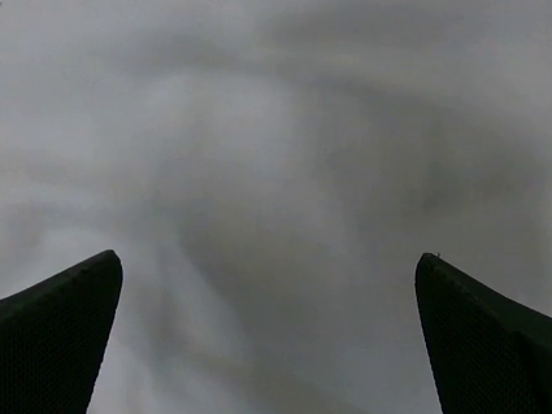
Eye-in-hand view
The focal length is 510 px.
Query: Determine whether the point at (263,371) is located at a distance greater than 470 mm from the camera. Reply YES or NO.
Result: NO.
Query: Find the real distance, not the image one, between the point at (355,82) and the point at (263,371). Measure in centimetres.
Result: 11.2
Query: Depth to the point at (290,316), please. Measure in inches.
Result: 7.3
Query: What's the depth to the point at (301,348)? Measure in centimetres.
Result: 19.0
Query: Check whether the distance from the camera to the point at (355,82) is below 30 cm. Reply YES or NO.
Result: YES.
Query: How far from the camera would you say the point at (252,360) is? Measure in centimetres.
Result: 19.4
